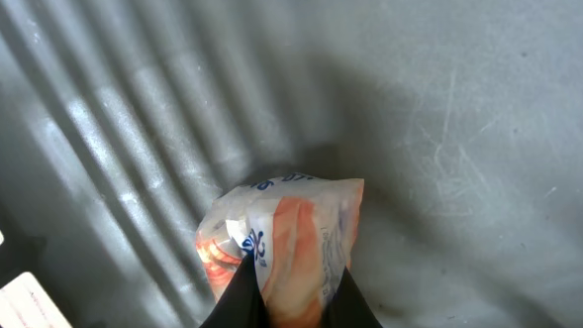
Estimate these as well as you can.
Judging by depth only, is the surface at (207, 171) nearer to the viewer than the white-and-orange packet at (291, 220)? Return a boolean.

false

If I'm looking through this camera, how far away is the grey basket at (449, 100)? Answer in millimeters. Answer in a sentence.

The camera is separated from the grey basket at (449, 100) by 89 millimeters.

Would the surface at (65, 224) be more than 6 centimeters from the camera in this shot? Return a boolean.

true

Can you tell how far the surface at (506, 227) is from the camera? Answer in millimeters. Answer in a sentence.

The range from the camera to the surface at (506, 227) is 100 millimeters.

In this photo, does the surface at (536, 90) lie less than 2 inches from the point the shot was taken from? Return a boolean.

false

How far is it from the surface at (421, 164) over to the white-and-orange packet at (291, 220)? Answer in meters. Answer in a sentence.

A string stretched from the surface at (421, 164) to the white-and-orange packet at (291, 220) would measure 0.047 meters.

